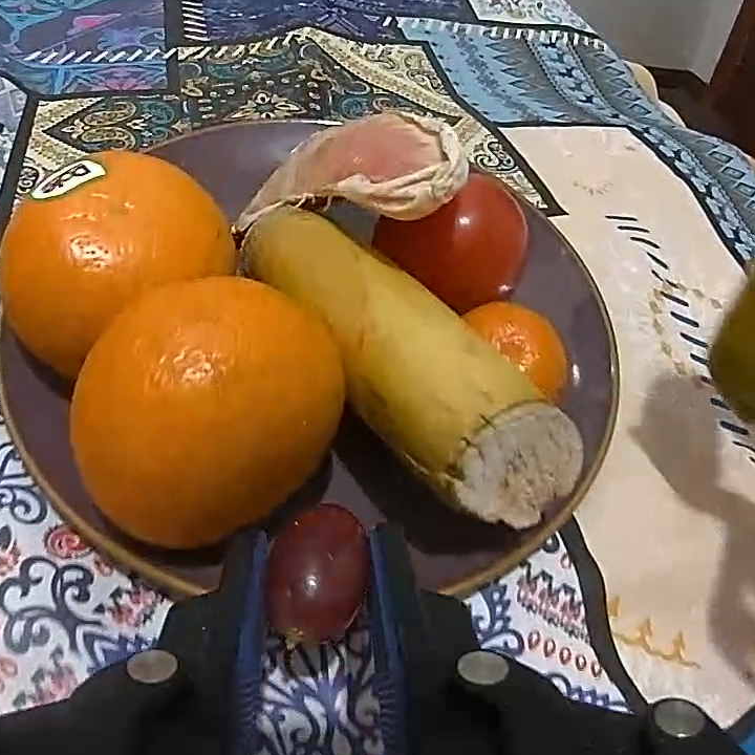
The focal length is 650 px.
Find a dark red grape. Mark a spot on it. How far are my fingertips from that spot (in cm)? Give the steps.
Where the fingertips would meet: at (321, 547), depth ≈ 13.1 cm
Dark red grape: at (318, 573), depth ≈ 12.3 cm
Ahead = object depth − fingertip depth = 12.3 − 13.1 = -0.8 cm
Right of the fingertips ≈ -0.1 cm
Down from the fingertips ≈ 0.3 cm
Straight-line distance = √(ahead² + right² + down²) = √((-0.8)² + (-0.1)² + 0.3²) = 0.9 cm
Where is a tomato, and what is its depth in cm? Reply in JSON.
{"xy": [462, 240], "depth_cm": 18.1}
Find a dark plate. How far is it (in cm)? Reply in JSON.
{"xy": [596, 303], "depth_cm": 20.6}
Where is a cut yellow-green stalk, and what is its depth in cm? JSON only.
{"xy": [405, 376], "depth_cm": 14.1}
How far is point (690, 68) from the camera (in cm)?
181.4
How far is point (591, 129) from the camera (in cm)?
32.7
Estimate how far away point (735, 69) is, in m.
1.612
